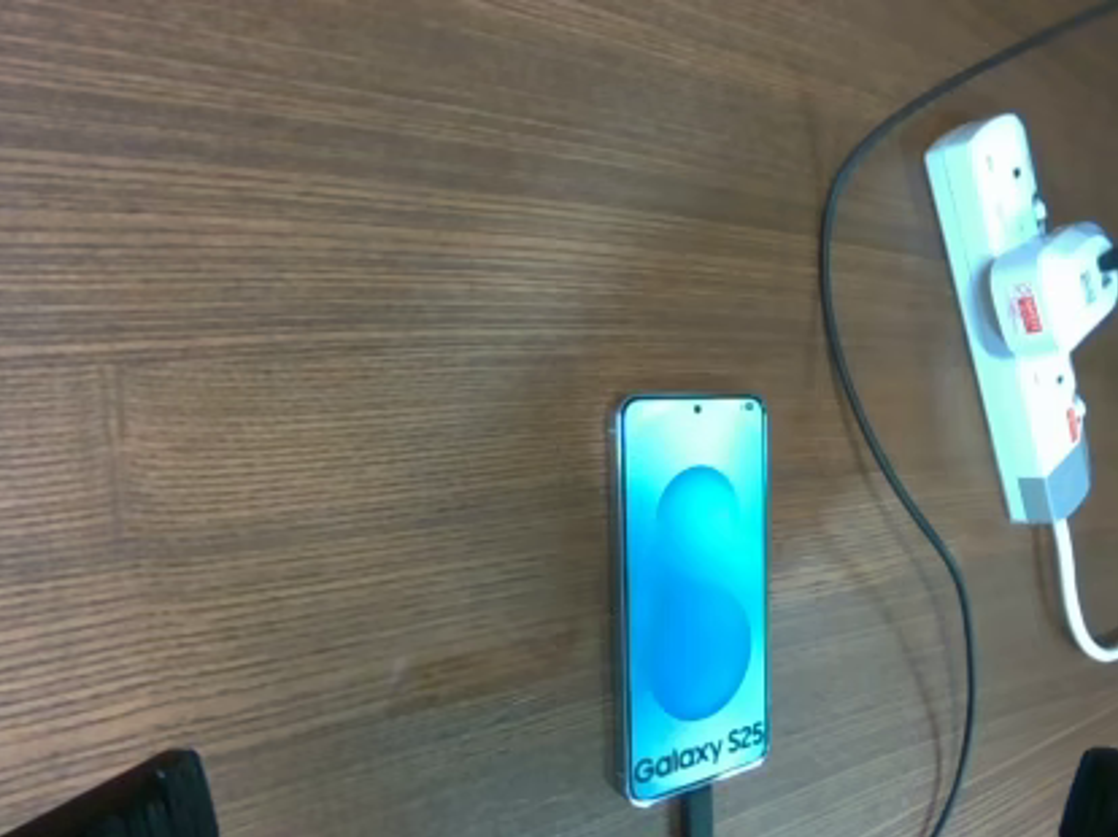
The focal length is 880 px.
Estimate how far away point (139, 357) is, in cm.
21.6
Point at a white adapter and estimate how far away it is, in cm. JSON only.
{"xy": [1035, 292], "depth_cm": 38.7}
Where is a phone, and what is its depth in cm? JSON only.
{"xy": [687, 436], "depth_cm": 31.7}
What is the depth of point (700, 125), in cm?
32.6
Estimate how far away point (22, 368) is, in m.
0.202
